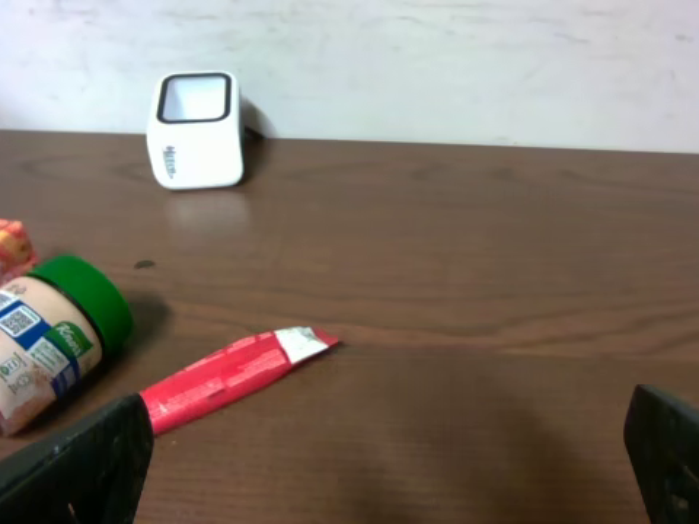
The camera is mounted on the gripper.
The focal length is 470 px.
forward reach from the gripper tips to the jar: 12 cm
